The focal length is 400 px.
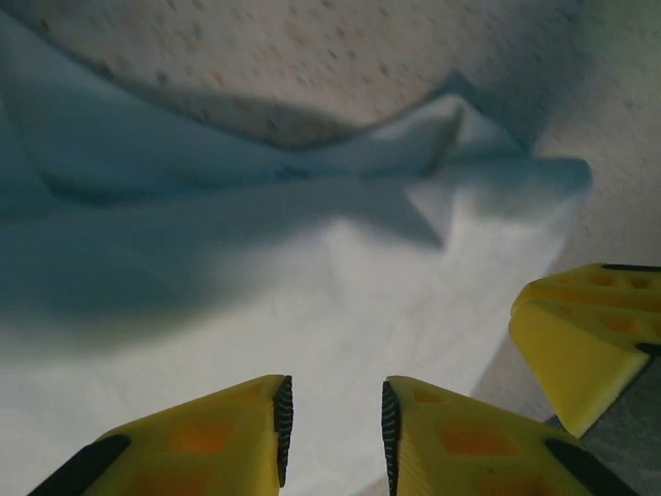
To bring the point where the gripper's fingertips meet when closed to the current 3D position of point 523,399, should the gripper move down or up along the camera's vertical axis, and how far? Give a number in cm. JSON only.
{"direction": "down", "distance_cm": 14.0}

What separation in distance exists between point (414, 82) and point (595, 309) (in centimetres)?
9.9

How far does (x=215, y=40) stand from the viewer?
105mm

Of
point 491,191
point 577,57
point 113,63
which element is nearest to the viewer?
point 113,63

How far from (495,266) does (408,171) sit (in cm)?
8.3

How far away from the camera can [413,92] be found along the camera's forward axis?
149 mm

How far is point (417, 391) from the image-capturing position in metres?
0.080

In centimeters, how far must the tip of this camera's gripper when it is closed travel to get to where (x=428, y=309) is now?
11.6

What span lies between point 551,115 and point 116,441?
23.1cm

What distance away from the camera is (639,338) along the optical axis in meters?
0.112

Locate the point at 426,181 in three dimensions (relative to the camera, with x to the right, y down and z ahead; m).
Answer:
(0.036, -0.025, 0.154)

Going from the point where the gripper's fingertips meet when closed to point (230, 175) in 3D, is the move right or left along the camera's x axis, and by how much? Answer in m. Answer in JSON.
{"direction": "left", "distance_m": 0.032}

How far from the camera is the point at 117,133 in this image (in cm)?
10.3

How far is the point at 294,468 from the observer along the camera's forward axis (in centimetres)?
22.7

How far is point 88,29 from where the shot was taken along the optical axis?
0.090 m

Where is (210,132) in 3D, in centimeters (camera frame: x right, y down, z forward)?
(-3.5, -3.3, 11.6)

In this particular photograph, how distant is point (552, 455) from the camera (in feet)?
0.189

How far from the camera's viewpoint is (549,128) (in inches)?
8.41

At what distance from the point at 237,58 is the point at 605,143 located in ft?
0.833

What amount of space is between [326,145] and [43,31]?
0.083m

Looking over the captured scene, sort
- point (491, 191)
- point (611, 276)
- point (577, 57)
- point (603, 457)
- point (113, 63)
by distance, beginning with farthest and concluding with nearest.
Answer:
point (577, 57) > point (491, 191) > point (611, 276) > point (603, 457) > point (113, 63)

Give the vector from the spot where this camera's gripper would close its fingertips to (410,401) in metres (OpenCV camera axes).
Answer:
(0.014, -0.005, -0.018)

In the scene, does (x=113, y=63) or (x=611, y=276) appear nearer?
(x=113, y=63)

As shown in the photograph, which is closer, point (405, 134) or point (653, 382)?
point (653, 382)

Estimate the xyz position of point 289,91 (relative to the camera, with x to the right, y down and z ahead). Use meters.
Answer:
(-0.012, -0.048, 0.122)

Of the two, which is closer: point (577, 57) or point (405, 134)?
point (405, 134)
